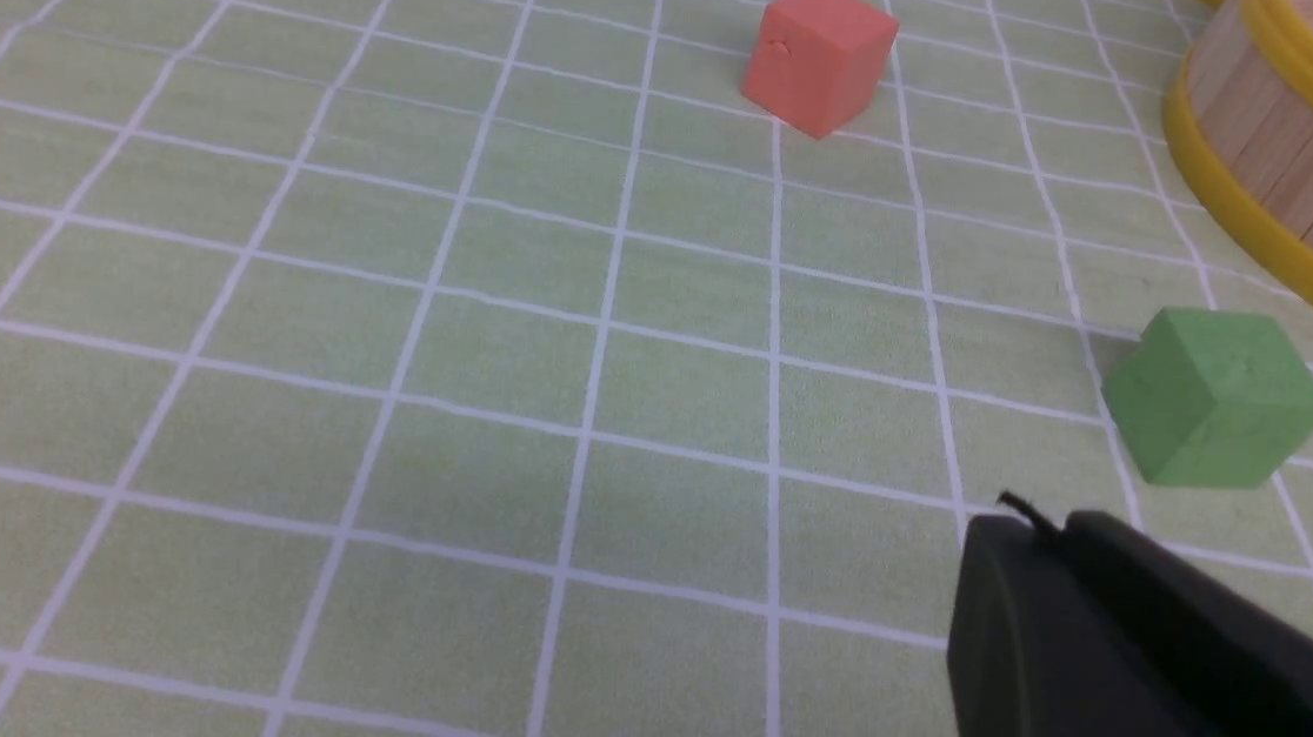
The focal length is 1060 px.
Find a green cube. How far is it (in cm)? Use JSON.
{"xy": [1214, 397], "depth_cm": 26.4}
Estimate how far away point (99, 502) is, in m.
0.225
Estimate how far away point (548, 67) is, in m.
0.373
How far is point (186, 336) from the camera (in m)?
0.260
